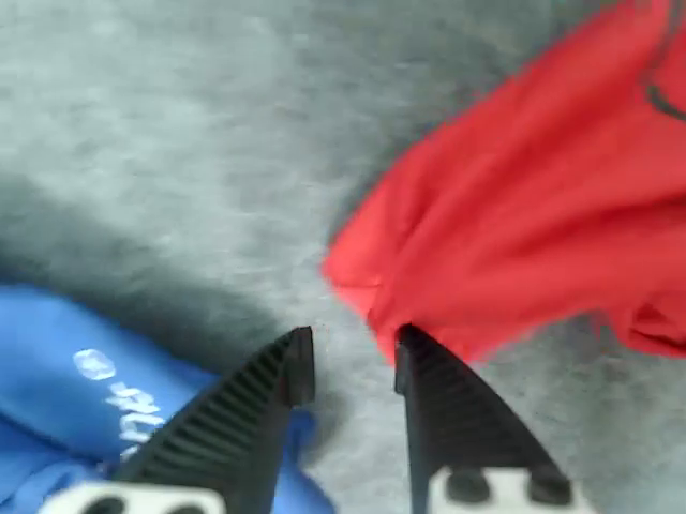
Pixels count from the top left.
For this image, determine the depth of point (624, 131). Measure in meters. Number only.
0.159
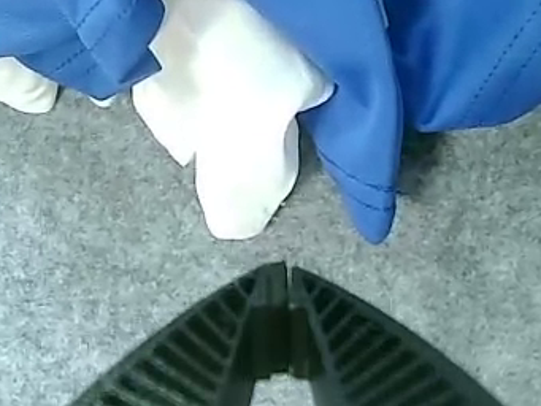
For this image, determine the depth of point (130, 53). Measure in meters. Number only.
0.192
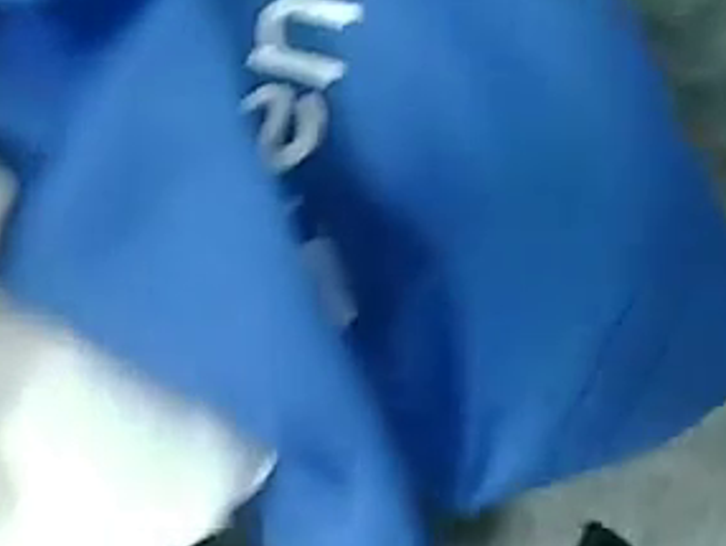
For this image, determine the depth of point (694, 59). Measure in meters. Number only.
0.192
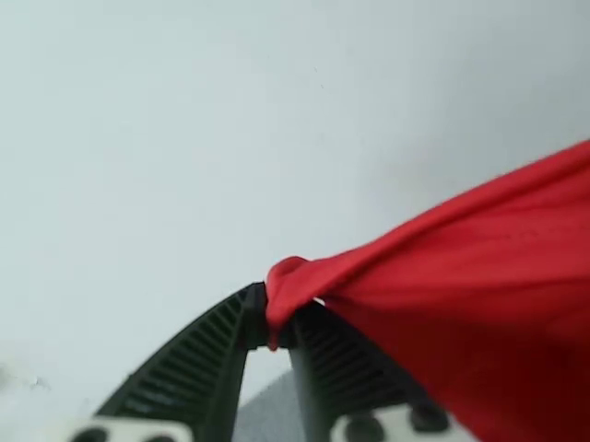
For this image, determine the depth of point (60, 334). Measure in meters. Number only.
0.392
